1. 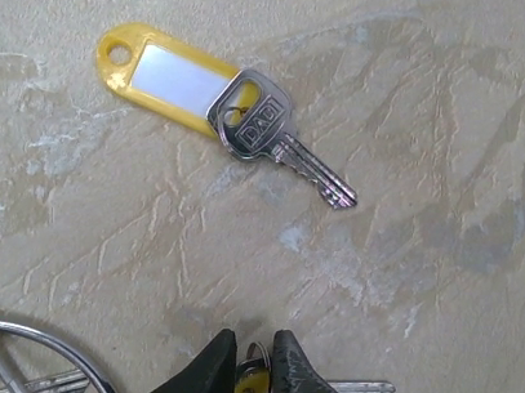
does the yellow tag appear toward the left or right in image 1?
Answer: Left.
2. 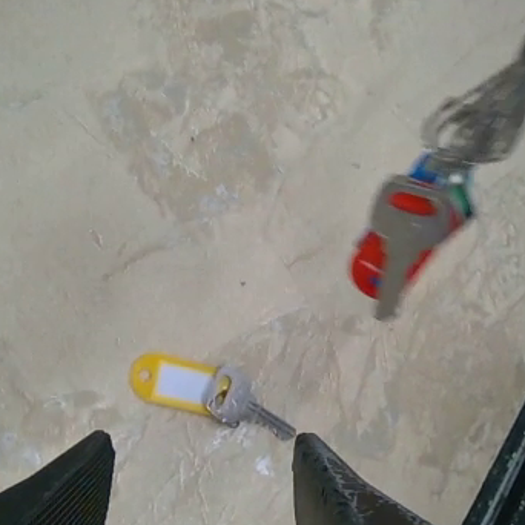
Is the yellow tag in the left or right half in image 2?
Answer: Left.
